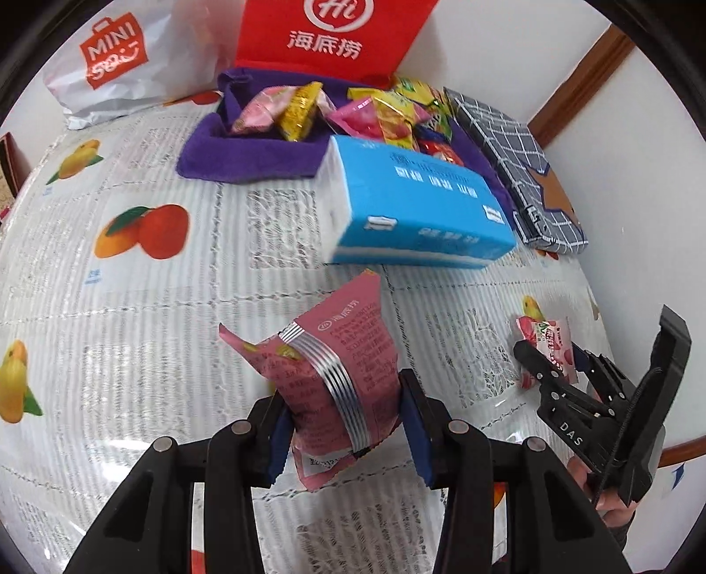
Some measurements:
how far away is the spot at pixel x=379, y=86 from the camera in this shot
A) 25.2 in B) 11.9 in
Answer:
B)
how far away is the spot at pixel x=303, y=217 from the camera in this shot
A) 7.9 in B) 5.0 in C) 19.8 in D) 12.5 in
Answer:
A)
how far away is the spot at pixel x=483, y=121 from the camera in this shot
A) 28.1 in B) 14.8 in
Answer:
B)
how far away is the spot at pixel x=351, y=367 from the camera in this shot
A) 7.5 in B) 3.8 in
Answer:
B)
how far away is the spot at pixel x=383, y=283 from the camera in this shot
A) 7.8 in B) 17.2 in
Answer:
A)
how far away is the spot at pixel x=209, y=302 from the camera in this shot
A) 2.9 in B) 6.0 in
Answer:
B)
